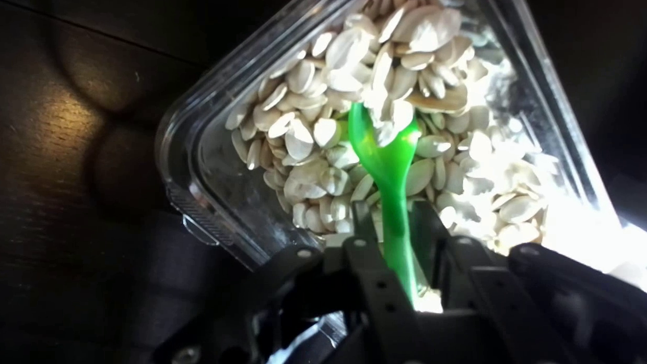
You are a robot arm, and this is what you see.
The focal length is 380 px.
is pixel 357,159 closer than 400 millimeters to the camera
Yes
the depth at pixel 549,231, in mm?
195 millimeters
how far past pixel 314,9 is pixel 479,225, depth-wise
In mm, please.
61 millimeters
which one closer to camera, pixel 574,175 or pixel 26,289?
Pixel 574,175
depth of pixel 296,205
In mm, please.
185 millimeters
Estimate, in the real 3D scene, the distance from pixel 296,205 to pixel 26,289. In mm, please.
176 millimeters
